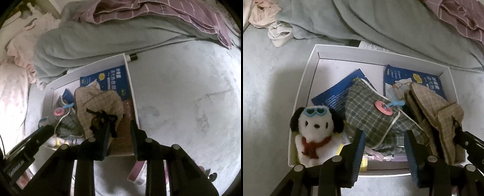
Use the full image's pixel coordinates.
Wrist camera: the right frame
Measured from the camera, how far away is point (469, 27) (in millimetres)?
205

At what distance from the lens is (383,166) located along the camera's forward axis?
176 mm

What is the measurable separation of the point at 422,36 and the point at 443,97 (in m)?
0.13

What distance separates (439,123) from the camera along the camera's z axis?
142 mm

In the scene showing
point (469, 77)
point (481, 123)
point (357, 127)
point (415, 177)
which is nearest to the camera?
point (415, 177)

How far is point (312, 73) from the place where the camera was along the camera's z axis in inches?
8.52

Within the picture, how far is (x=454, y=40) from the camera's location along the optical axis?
0.22 metres

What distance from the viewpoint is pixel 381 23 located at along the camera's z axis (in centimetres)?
22.8

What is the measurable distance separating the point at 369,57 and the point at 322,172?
0.20 meters

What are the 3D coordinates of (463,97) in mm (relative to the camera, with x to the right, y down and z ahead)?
(237, -2, 250)

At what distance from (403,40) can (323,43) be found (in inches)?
6.68

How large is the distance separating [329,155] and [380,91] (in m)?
0.14

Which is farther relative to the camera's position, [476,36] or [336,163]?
[476,36]

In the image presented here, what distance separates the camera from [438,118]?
14.4 centimetres

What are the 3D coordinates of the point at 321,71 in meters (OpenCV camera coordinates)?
(-0.077, -0.047, 0.230)

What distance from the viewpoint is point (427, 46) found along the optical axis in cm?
24.2

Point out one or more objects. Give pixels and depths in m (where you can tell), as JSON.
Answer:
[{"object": "plush dog", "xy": [315, 127], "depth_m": 0.140}, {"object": "white box", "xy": [309, 75], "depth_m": 0.206}, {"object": "green plaid slipper", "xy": [372, 114], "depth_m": 0.146}, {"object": "purple striped cloth", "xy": [467, 6]}, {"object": "grey-green blanket", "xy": [359, 11], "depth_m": 0.215}, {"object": "beige plaid slipper", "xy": [432, 105], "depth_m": 0.156}]
